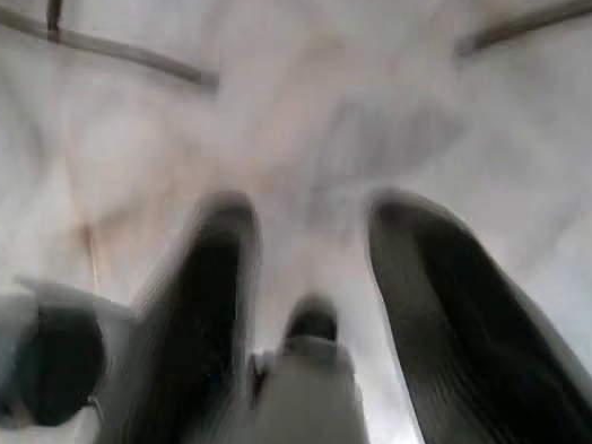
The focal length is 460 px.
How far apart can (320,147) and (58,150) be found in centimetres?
46.6

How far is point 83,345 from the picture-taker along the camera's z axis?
38.5 cm

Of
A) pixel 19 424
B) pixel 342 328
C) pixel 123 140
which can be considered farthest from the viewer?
pixel 123 140

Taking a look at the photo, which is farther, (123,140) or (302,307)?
(123,140)

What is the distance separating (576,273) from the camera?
60.7 cm

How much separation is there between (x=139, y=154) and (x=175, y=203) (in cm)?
11.4

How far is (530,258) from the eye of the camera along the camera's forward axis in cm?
61.7

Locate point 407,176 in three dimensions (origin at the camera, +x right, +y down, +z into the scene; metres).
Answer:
(0.156, -0.064, 0.651)

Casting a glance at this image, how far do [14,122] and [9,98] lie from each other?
0.048 metres

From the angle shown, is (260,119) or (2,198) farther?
(2,198)

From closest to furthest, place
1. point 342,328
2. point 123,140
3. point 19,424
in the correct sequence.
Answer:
1. point 19,424
2. point 342,328
3. point 123,140

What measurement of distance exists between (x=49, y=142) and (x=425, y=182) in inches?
25.20

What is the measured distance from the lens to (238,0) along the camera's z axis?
0.770 metres

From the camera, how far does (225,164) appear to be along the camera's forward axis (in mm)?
699

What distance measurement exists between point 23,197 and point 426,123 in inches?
27.06

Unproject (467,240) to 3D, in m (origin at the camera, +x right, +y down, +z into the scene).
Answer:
(0.029, 0.003, 0.079)

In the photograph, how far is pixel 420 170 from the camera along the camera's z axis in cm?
64.9

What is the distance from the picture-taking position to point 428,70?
2.187 feet

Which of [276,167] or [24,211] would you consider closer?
[276,167]

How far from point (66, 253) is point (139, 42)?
0.386 m

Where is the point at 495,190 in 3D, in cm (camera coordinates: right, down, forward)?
(27.0, -4.3, 63.2)

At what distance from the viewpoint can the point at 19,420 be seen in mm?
331

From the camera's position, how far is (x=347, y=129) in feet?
2.209
